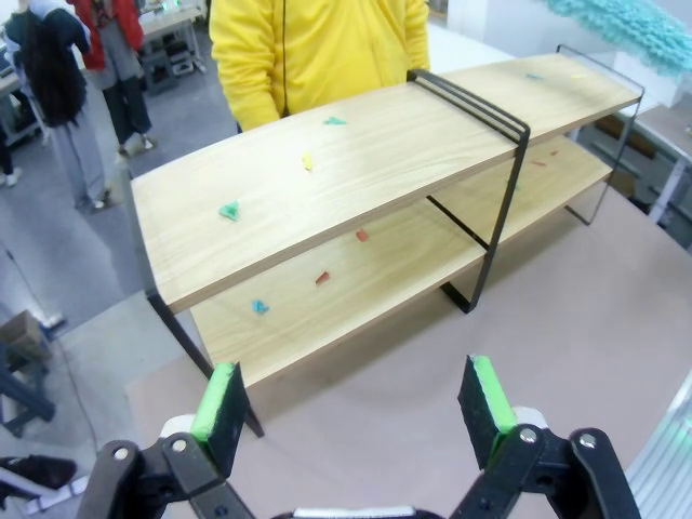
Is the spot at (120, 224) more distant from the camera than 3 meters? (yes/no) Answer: no
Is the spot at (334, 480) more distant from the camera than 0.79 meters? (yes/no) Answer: no
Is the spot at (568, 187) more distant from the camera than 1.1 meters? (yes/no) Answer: no
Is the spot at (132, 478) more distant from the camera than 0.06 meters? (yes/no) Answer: yes
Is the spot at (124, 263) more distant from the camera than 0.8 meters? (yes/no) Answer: yes
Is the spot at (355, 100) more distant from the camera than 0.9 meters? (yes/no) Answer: no
